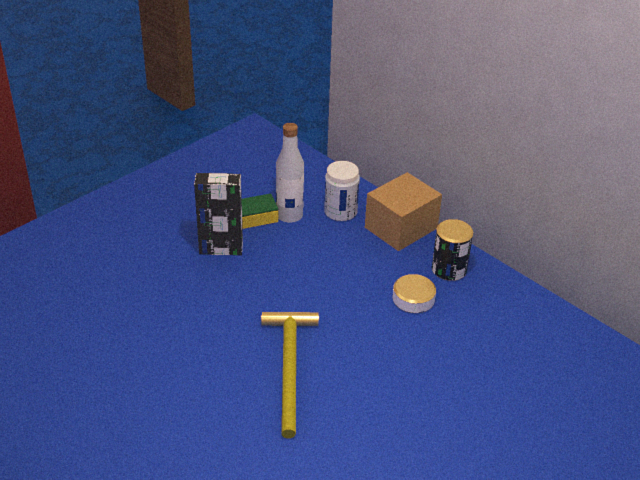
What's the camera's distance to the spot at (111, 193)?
2.19 m.
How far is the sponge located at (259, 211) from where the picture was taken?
2.09 m.
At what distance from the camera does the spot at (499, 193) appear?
2.37 m.
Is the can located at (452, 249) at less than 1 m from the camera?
No.
